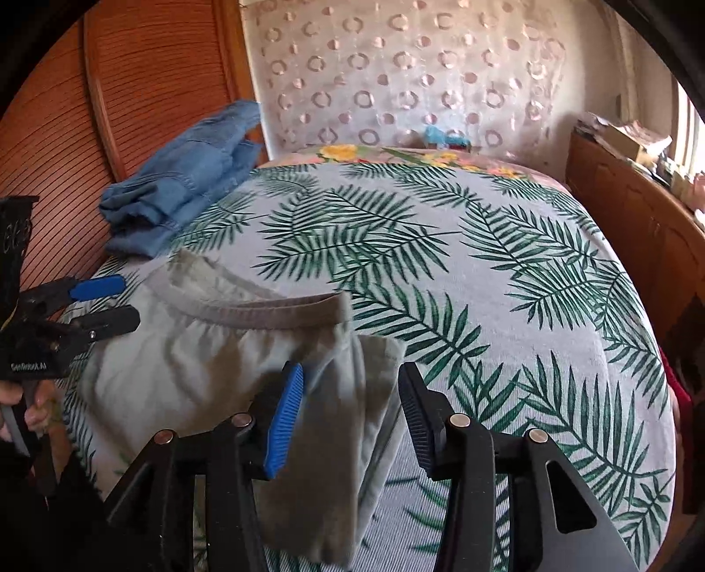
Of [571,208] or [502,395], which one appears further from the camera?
[571,208]

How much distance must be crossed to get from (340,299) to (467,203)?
0.209 meters

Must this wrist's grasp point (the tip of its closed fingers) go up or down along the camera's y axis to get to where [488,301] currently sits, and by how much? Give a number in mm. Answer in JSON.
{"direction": "up", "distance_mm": 36}

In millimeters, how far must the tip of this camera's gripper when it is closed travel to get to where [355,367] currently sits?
7

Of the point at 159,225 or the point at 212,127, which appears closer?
the point at 159,225

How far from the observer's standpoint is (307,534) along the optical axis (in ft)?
0.275

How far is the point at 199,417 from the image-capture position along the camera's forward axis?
120 millimetres

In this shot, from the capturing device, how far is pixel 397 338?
160 mm

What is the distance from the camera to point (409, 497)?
9.7cm

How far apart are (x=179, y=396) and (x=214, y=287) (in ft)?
0.298

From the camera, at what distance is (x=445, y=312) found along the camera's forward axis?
0.555ft

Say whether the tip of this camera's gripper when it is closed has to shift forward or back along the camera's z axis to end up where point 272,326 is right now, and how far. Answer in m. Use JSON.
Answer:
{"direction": "forward", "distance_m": 0.025}

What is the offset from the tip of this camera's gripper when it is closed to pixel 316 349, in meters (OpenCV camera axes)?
(-0.019, -0.011, 0.012)

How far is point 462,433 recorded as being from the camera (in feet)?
0.225

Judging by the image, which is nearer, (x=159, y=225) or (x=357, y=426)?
(x=357, y=426)

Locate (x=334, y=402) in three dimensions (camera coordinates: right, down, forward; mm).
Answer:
(-8, 48, 124)

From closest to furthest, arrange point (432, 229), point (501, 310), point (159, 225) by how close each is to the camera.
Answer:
point (501, 310) → point (432, 229) → point (159, 225)

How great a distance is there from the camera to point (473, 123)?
1476mm

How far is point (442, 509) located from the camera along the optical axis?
0.090 metres

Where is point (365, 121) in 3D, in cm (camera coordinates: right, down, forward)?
(11.3, -134.1, 171.9)

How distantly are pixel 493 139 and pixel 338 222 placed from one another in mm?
1916

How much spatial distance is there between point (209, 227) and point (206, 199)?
0.059m

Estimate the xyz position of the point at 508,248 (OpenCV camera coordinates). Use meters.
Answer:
(0.138, -0.046, 0.208)

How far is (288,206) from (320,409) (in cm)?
24.4

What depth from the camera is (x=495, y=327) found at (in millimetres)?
157

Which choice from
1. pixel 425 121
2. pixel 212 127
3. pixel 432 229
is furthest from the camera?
pixel 425 121

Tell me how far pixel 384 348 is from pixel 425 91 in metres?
2.022
